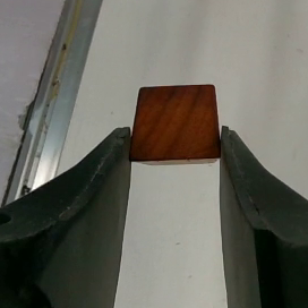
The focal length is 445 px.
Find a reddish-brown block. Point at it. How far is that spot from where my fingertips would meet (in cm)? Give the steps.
Where the fingertips would meet: at (176, 140), depth ≈ 14.9 cm
Reddish-brown block: at (175, 121), depth ≈ 15.5 cm
Forward = object depth − fingertip depth = 15.5 − 14.9 = 0.6 cm
Right of the fingertips ≈ 0.0 cm
Down from the fingertips ≈ -0.6 cm
Straight-line distance = √(forward² + right² + down²) = √(0.6² + 0.0² + (-0.6)²) = 0.8 cm
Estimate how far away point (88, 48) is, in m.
0.435
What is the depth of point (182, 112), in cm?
15.8
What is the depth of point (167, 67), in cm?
42.9
